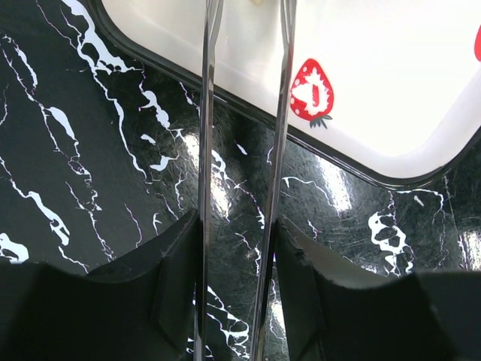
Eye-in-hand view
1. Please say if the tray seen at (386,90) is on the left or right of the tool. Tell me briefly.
Right, I think.
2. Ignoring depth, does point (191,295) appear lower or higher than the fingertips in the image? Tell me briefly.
In the image, point (191,295) appears lower than the fingertips.
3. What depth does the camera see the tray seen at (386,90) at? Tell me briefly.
Roughly 193 mm.
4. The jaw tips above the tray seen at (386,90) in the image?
No.
